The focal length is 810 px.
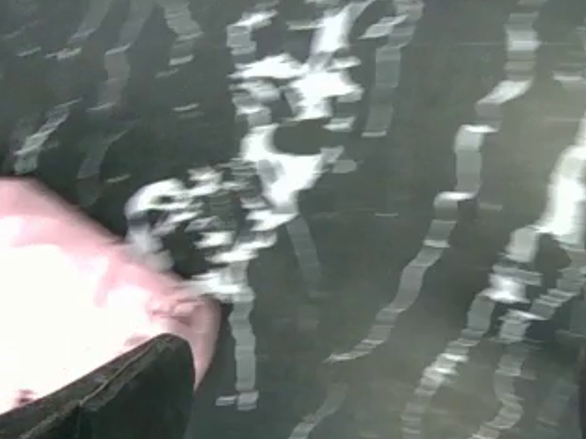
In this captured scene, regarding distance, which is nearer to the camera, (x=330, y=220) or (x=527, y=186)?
(x=527, y=186)

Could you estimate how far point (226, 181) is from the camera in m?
0.308

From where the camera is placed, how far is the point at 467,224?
275mm

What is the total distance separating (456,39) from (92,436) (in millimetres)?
210

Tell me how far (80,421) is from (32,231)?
0.590 feet

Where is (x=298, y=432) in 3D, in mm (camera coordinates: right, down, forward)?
(3, 78, 296)

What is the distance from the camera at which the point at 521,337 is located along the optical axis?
0.878 feet

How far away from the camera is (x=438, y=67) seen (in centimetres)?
28.0

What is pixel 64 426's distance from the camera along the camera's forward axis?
103 millimetres

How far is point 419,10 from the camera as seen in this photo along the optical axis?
0.283 m

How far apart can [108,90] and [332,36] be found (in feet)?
0.300

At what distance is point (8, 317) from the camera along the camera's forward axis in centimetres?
26.4

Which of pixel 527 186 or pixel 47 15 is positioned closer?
pixel 527 186

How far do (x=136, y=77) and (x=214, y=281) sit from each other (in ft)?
0.275

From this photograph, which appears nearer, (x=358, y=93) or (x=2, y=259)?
(x=2, y=259)

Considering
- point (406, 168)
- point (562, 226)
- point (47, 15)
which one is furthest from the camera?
point (47, 15)

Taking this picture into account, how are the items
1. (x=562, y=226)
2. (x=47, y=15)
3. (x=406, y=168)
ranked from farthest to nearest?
1. (x=47, y=15)
2. (x=406, y=168)
3. (x=562, y=226)

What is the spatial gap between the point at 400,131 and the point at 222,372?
11.2 cm

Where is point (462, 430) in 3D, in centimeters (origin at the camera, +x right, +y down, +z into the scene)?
(5.9, 7.4, 27.4)

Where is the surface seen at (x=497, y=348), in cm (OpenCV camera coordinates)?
(7.1, 4.5, 27.0)

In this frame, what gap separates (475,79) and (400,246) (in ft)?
0.209

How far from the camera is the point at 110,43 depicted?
0.327m

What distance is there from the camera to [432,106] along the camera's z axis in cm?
28.1
